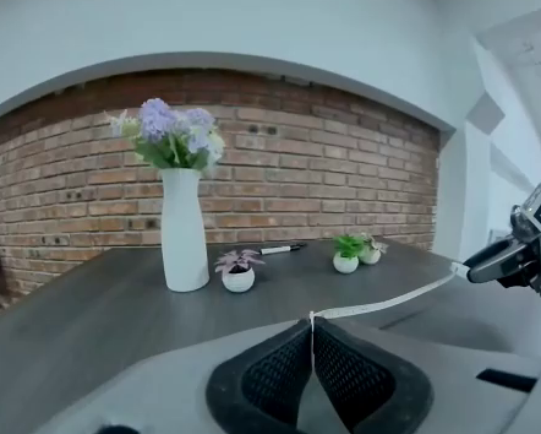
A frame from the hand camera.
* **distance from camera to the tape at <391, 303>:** 26.2 centimetres
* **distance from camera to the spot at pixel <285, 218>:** 73.0 centimetres
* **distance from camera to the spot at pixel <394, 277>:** 36.1 centimetres
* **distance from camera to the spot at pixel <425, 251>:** 52.3 centimetres
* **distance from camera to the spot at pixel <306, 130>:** 70.8 centimetres
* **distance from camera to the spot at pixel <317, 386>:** 13.8 centimetres
